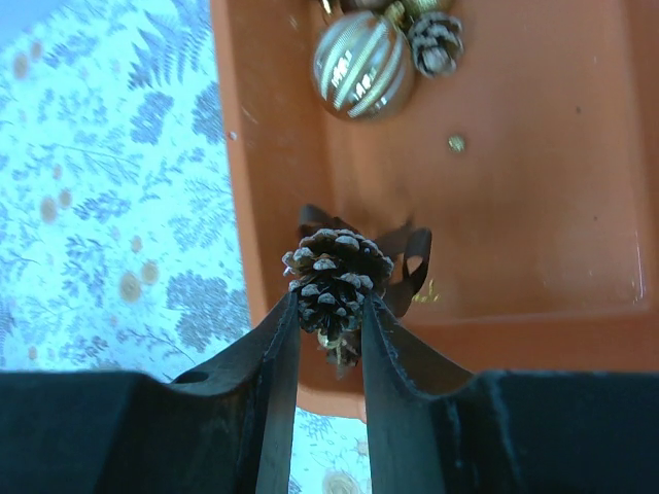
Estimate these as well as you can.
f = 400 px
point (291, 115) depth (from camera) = 315 mm
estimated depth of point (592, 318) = 274 mm
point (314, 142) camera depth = 335 mm
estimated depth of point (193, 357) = 444 mm
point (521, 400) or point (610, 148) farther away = point (610, 148)
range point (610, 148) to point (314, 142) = 215 mm
